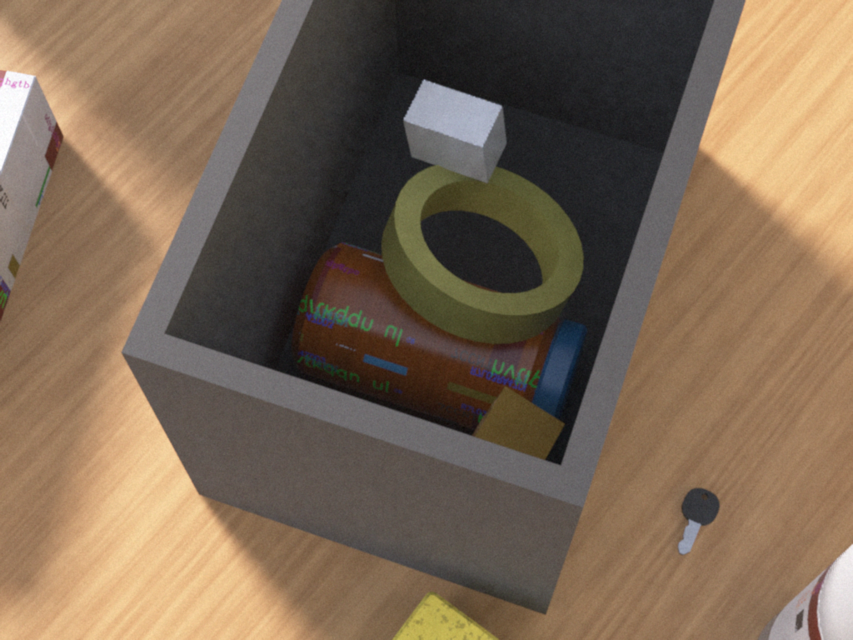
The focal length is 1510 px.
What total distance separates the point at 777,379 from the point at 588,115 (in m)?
0.19

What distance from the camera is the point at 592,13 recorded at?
0.80 meters

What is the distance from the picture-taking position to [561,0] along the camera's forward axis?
797 mm

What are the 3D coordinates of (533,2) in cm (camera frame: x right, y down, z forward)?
(5.7, -17.0, 80.7)

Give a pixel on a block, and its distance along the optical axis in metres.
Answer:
[456, 131], 0.762 metres

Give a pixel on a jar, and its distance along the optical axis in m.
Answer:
(416, 353), 0.781 m

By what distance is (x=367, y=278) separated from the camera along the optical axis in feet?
2.60

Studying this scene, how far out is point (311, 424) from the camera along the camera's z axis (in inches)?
24.56

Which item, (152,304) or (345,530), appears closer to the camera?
(152,304)

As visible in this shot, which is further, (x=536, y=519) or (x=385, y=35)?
(x=385, y=35)

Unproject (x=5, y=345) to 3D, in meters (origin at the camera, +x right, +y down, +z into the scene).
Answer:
(-0.241, 0.015, 0.861)

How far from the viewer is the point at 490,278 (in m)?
0.87

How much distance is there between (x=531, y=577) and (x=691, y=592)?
11.7cm

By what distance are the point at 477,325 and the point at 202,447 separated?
14.9 cm

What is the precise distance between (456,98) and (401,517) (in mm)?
215

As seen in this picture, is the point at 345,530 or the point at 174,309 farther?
the point at 345,530

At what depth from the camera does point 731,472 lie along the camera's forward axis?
830mm

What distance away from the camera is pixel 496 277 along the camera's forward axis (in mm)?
872

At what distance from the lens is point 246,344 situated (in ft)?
2.52
